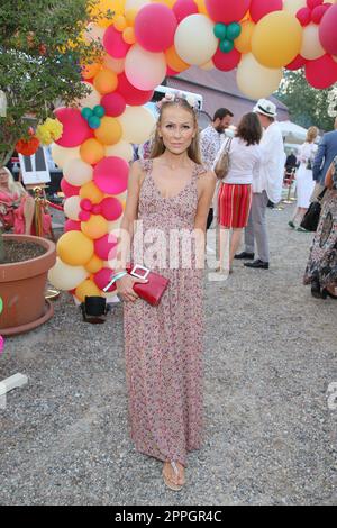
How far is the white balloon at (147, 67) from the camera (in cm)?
294.3
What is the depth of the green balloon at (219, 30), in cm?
268.9
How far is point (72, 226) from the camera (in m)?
3.660
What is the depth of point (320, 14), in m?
2.543
